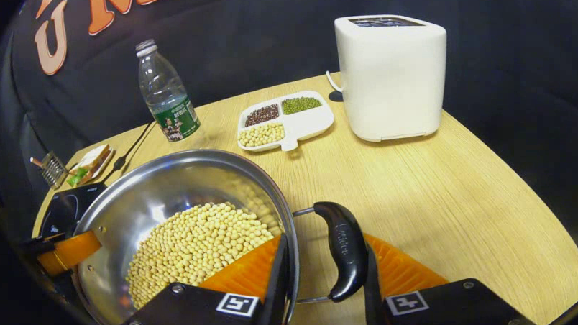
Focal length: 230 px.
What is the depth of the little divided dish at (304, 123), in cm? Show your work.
Physical size ≈ 15.5 cm
Opposite edges: (236, 137), (330, 110)
Size in the image = √((330 - 236)² + (137 - 110)²) = 98 px
Distance = focal length · physical size / size in the image = 230 · 15.5 / 98 = 36.4 cm
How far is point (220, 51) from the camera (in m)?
0.54
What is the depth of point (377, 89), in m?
0.24
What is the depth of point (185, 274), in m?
0.15
